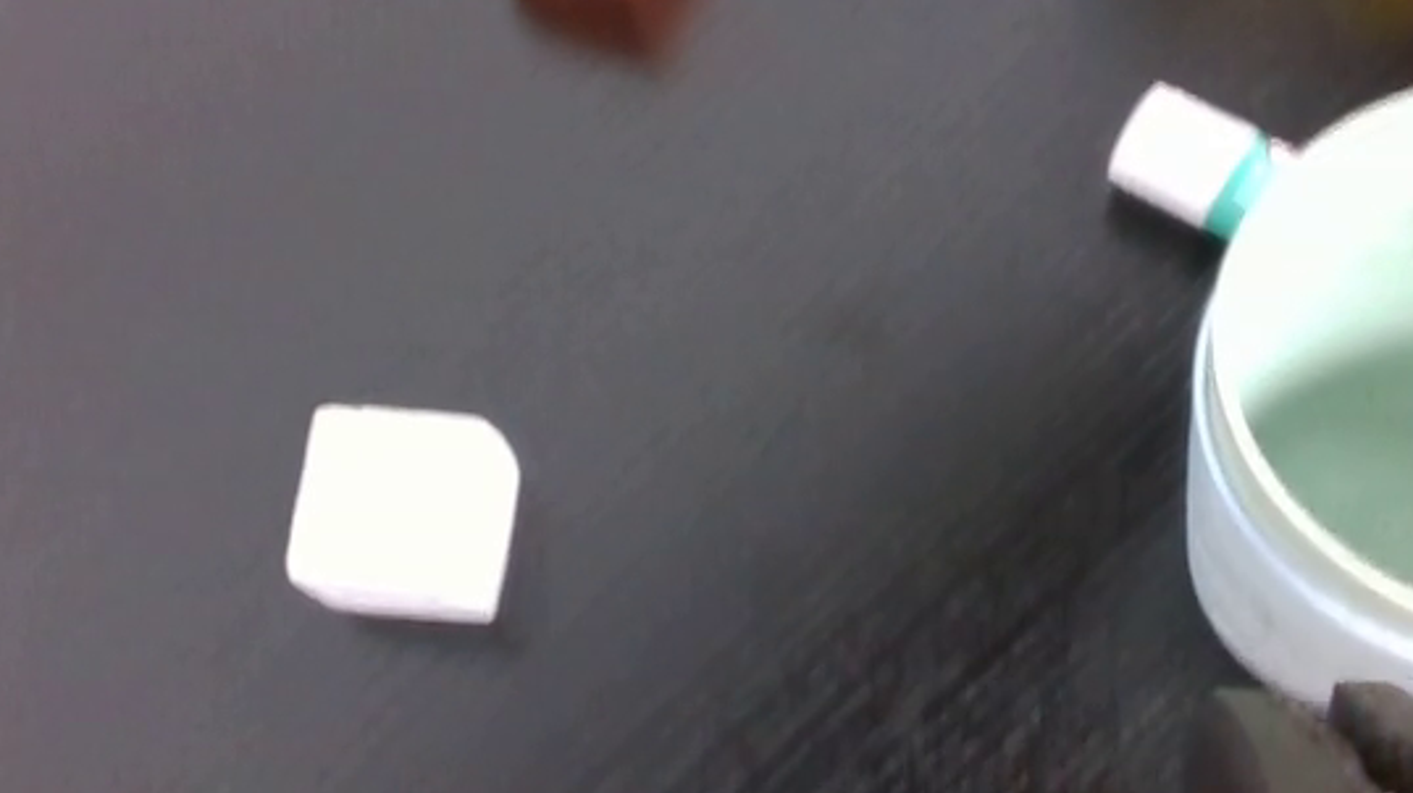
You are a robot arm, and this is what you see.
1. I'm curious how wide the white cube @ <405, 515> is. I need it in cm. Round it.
roughly 4 cm
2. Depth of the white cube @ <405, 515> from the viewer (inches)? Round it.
roughly 12 in
